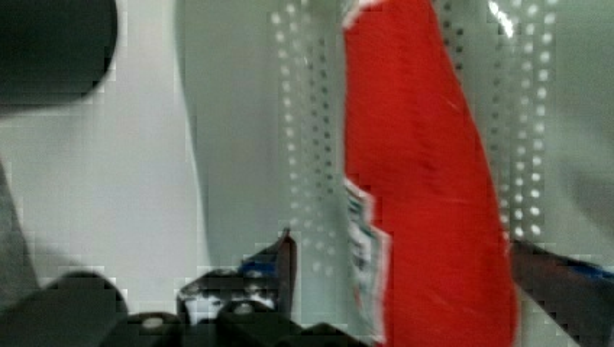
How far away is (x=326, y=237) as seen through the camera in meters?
0.223

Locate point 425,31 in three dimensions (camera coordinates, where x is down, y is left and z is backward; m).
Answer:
(-0.054, -0.044, -0.176)

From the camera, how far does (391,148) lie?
0.592 feet

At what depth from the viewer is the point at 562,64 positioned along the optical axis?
6.92 inches

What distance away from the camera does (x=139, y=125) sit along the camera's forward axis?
231 millimetres

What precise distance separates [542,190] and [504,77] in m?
0.049

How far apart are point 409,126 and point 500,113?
0.039m

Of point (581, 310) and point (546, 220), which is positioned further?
point (546, 220)

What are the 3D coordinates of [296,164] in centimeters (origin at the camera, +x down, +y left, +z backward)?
(-0.2, 0.9, -22.1)

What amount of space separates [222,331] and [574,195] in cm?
15.5

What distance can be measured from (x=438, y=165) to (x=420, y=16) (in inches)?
2.32

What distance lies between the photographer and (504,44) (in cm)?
17.8

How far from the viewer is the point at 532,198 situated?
0.187 metres

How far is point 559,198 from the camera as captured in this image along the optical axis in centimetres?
18.5

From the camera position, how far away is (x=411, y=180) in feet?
0.598

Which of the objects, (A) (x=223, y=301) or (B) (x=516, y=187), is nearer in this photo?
(A) (x=223, y=301)

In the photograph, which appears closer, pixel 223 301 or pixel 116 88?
pixel 223 301

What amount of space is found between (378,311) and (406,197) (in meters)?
0.054

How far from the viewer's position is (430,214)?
183 millimetres

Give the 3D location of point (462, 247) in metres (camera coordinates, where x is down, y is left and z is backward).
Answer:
(0.032, -0.060, -0.182)

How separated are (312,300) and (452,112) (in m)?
0.118
